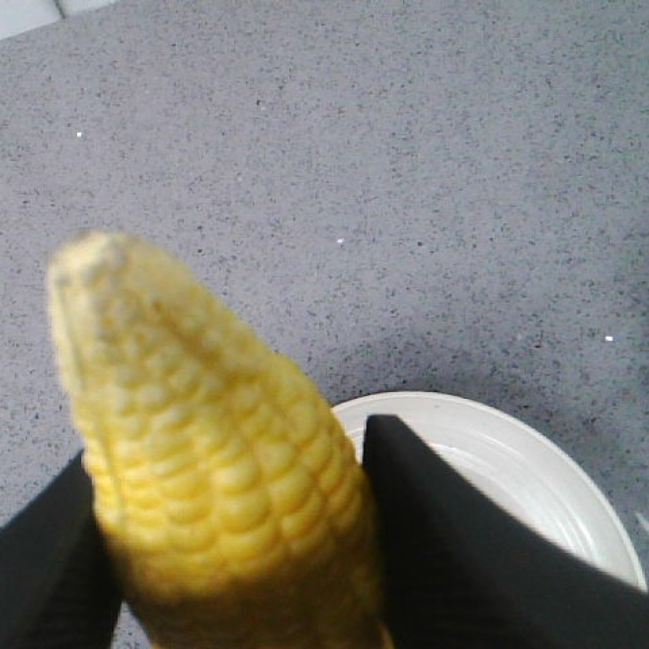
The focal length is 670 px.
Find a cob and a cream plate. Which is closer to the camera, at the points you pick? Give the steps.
Cob: pixel (235, 510), depth ≈ 8.5 cm
Cream plate: pixel (502, 456), depth ≈ 34.6 cm
Compare the depths: 8.5 < 34.6
Answer: cob
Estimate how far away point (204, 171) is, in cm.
46.9
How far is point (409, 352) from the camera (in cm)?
39.3
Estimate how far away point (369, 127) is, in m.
0.457
